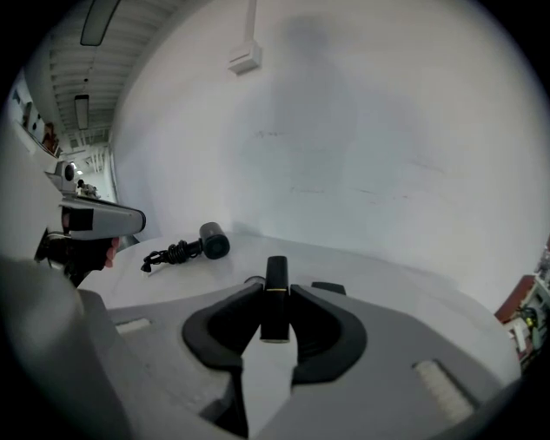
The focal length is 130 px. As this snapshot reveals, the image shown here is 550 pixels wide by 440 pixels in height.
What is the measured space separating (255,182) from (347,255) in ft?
1.12

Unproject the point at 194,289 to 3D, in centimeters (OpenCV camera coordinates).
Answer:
(-17.3, 14.8, 23.7)

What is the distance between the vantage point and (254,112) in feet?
1.02

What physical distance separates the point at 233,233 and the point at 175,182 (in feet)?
1.43

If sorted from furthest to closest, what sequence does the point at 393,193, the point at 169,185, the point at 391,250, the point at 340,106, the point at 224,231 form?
the point at 169,185
the point at 224,231
the point at 391,250
the point at 393,193
the point at 340,106

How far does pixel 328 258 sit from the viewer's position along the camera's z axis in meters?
0.33

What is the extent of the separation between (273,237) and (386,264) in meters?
0.35

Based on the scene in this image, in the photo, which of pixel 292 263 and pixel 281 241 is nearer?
pixel 292 263

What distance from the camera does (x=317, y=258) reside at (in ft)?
1.08

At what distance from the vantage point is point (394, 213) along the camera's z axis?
0.26 meters

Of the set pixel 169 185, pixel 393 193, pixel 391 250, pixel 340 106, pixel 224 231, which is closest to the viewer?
pixel 340 106

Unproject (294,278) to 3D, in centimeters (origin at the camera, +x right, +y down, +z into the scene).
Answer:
(4.1, 12.8, 27.2)

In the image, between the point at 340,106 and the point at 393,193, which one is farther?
the point at 393,193

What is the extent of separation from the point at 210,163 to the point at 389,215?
0.58m

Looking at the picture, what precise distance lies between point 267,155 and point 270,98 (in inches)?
6.40

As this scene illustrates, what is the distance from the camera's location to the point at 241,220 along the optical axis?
462 millimetres

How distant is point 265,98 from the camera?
0.28 metres

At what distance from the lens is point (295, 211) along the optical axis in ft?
1.21

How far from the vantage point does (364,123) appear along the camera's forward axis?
224mm

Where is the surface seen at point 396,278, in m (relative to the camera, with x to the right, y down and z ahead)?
(0.293, 0.142, 0.232)

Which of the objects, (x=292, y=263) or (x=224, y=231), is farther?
(x=224, y=231)

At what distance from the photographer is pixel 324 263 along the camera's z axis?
12.19 inches

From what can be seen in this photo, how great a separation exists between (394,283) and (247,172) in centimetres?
49.5
